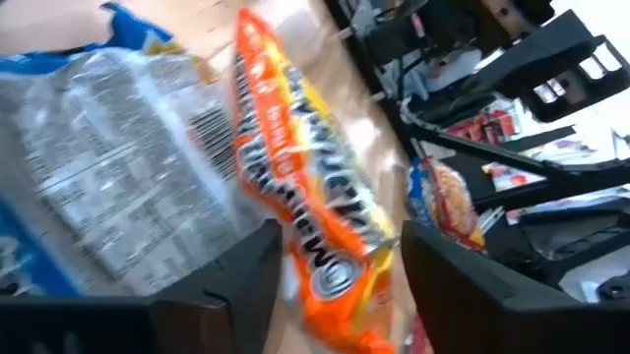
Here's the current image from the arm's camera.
From the wrist camera view, is the blue packet at pixel 31,275 on the gripper's left side? True or false?
true
What's the range from the camera to the blue packet at pixel 31,275?
3.0 in
